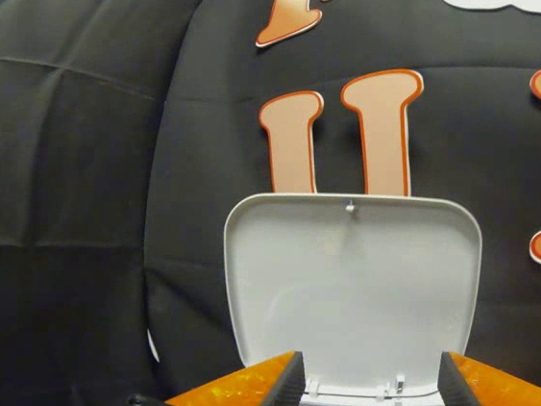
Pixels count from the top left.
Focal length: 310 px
**Question:** How far off is the surface at (343, 317) from the surface at (380, 224)? Round it. Write numbers in words.
**Answer:** Ten centimetres.

**Question:** How far is the surface at (480, 36) from me, looking through this camera? Round it. Write numbers in words.
**Answer:** Thirty-six centimetres.

**Question:** How far back from the lens is the surface at (159, 364)? Round it. Write numbers in words.
**Answer:** Seventy-four centimetres.

**Question:** Next, the distance between the surface at (256, 54) and the surface at (377, 348). Round it. Write numbers in words.
**Answer:** Seventy-two centimetres.

**Question:** What's the depth of the surface at (377, 348) in this frame? Round it. Write numbers in words.
**Answer:** Twenty-three centimetres.

**Question:** depth check: the surface at (455, 131) vs the surface at (380, 224), which is farther
**Answer:** The surface at (455, 131).

**Question:** I'm trying to figure out if the surface at (256, 54) or the surface at (343, 317) is closer to the camera. Which?
**Answer:** The surface at (343, 317).

**Question:** How far is the surface at (159, 364) to the surface at (455, 131)? Round it. Write numbers in words.
**Answer:** Ninety-six centimetres.

